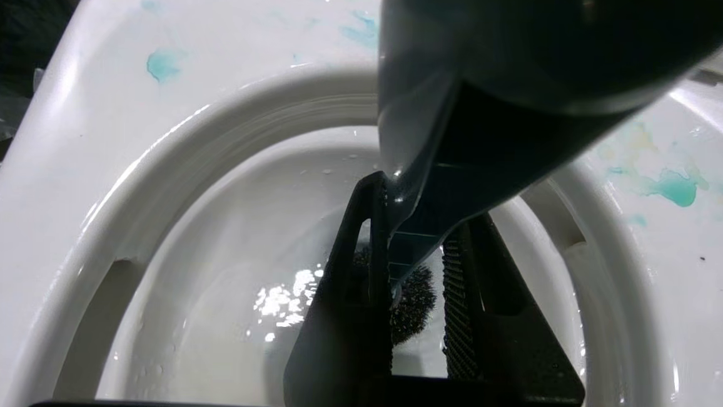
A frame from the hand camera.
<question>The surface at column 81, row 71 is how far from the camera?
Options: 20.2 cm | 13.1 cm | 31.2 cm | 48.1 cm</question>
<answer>20.2 cm</answer>
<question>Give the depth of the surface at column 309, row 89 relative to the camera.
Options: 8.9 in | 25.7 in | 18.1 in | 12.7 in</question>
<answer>8.9 in</answer>
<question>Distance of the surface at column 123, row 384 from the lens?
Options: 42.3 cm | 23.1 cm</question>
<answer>23.1 cm</answer>
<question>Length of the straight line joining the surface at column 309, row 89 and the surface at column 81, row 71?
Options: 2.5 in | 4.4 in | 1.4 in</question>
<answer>4.4 in</answer>
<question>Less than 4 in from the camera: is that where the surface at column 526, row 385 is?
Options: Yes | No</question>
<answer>Yes</answer>
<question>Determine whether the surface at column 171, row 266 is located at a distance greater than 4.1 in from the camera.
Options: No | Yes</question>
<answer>Yes</answer>
